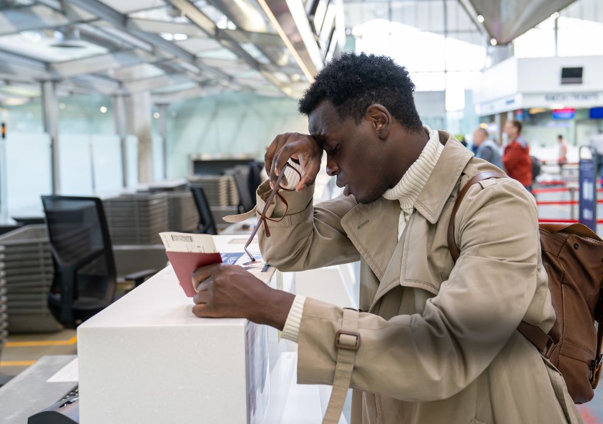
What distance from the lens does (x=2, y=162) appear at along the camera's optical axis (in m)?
7.86

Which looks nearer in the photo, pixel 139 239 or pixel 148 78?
pixel 139 239

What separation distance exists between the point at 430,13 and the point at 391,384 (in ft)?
97.3

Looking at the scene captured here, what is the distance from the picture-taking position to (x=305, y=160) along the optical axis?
1373 mm

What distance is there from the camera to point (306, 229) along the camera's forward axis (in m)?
1.54

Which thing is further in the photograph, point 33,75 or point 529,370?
point 33,75

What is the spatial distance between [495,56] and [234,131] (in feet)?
32.7

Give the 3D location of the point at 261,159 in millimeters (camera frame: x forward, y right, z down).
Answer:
(22375, -1562, -2071)

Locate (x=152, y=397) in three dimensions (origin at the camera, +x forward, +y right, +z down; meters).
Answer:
(1.01, -0.26, 0.33)

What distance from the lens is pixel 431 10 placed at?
92.6 feet

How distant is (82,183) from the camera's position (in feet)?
35.7

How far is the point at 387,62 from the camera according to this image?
4.53 ft

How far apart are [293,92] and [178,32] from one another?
5.35 m

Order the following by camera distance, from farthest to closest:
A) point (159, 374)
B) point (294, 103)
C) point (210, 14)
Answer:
point (294, 103) > point (210, 14) > point (159, 374)

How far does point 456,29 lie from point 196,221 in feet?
75.3

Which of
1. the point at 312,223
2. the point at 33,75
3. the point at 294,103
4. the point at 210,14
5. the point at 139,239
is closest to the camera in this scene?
the point at 312,223

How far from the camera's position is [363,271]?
1535mm

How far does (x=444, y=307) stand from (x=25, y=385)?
4.96 ft

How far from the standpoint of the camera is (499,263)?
1042 millimetres

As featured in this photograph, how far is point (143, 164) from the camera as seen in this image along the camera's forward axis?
1461 cm

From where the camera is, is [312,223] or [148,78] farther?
[148,78]

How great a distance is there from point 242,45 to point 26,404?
6.04 meters

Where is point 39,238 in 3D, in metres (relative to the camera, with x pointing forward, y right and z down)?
(5.88, -2.70, 0.27)
